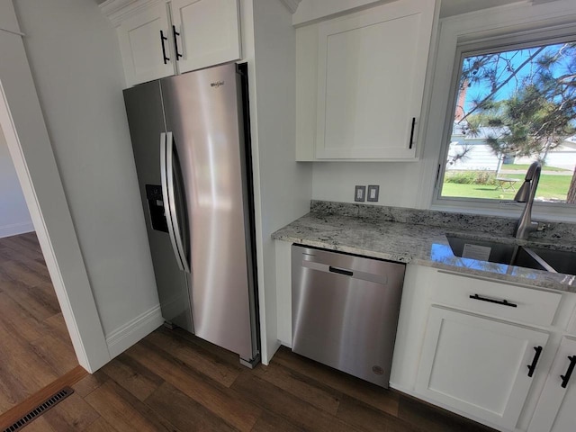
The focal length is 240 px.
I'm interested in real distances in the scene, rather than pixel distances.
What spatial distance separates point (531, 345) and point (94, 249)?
233cm

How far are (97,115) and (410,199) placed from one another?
6.82 feet

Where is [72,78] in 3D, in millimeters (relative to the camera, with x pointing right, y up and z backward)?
(-1212, 772, -1357)

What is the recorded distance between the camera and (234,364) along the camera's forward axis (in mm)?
1634

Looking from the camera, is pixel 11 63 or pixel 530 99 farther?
pixel 530 99

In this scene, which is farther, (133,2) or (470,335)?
(133,2)

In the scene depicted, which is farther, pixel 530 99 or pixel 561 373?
pixel 530 99

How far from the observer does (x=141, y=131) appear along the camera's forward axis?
1.51 meters

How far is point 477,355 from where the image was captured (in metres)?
1.12

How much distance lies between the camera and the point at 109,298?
1642 mm

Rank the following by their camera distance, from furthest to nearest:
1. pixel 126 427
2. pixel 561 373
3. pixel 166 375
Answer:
1. pixel 166 375
2. pixel 126 427
3. pixel 561 373

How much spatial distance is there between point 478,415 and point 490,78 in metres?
1.84

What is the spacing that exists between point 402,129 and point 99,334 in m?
2.27

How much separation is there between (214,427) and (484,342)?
4.56ft

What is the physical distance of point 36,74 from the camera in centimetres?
123

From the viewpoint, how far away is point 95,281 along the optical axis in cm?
156

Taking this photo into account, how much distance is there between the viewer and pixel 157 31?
1346 millimetres

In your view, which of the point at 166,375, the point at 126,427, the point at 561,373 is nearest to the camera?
the point at 561,373

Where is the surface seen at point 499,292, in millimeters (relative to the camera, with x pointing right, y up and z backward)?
(895, -321, -1020)

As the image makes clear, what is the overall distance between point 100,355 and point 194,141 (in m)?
1.55

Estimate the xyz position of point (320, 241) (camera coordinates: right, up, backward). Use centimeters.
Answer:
(18, -14, -132)

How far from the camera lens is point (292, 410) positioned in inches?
52.7

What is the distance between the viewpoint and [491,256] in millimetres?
1432
